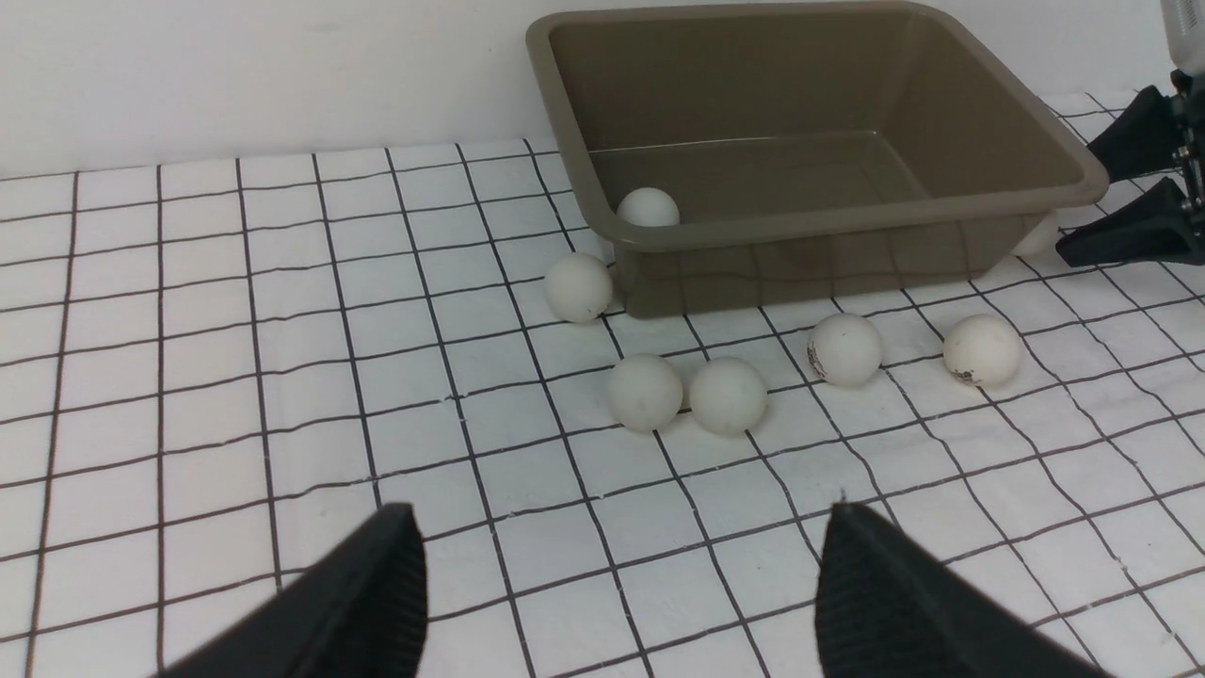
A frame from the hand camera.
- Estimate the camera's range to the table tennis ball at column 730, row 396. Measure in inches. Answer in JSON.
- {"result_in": 17}
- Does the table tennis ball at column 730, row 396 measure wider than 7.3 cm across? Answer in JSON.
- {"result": false}
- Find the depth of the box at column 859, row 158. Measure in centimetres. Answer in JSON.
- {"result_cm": 64}
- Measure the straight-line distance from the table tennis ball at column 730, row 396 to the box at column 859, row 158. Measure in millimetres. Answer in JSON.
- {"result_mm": 295}
